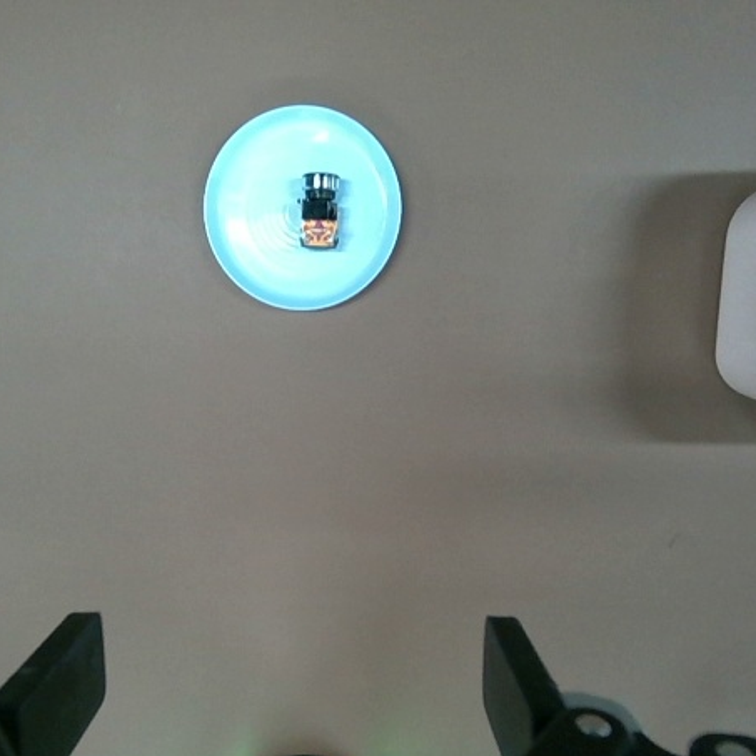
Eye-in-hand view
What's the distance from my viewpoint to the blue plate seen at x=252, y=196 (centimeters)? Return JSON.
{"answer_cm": 61.0}
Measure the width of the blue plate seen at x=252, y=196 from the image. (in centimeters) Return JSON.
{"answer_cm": 18.5}
